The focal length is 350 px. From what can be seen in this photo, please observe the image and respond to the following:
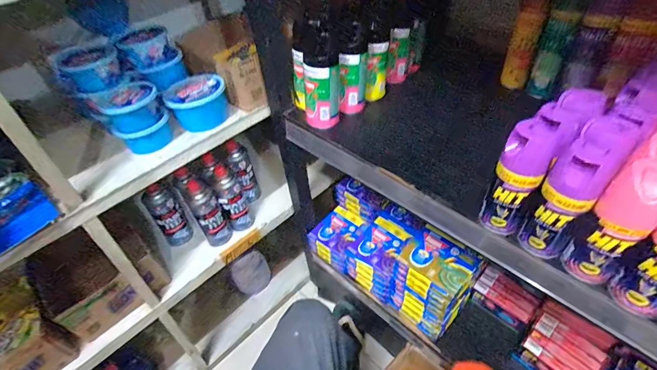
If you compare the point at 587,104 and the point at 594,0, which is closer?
the point at 587,104

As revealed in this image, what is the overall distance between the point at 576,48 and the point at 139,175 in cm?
81.8

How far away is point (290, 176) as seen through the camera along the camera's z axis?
0.867 metres

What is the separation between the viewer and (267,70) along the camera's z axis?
68.0cm

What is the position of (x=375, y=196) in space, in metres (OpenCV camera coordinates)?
(0.128, 0.032, 0.938)

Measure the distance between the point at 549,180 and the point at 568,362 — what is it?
1.781 ft

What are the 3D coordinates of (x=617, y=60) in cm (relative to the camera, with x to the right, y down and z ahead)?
(49.8, -21.4, 59.8)

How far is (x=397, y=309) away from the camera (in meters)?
0.847

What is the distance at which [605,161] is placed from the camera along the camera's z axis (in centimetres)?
34.3

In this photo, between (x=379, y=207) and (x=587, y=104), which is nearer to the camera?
(x=587, y=104)

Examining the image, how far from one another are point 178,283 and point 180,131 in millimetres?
364

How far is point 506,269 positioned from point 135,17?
103.0 centimetres

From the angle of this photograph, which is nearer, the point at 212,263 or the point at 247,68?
the point at 247,68

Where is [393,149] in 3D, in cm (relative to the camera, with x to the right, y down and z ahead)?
(15.3, -8.2, 81.1)

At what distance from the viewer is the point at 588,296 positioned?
2.454 feet

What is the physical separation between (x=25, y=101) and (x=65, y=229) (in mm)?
425

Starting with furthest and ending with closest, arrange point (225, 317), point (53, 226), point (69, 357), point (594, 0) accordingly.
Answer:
point (225, 317) > point (69, 357) > point (594, 0) > point (53, 226)

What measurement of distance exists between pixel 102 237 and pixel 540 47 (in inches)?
35.62

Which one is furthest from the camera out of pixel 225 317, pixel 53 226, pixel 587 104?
pixel 225 317

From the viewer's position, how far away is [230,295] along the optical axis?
1.137 m

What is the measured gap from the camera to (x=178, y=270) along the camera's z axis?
842mm

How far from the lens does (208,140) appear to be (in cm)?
67.7

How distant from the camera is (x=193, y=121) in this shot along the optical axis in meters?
0.683
